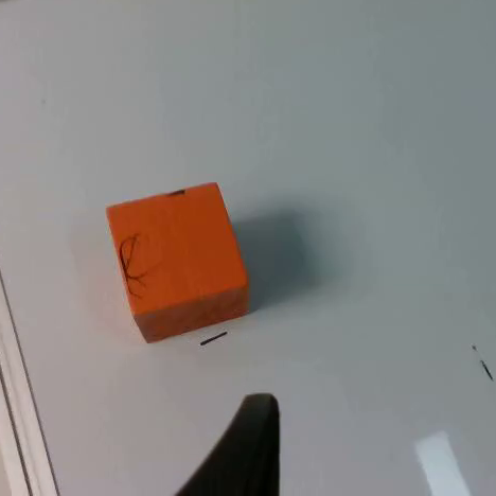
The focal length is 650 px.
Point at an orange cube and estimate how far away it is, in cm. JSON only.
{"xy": [179, 260], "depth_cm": 27.6}
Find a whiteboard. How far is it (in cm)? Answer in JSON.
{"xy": [431, 178], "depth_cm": 37.7}
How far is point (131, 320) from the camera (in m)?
0.316
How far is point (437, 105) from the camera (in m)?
0.401
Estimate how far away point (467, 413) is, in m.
0.323
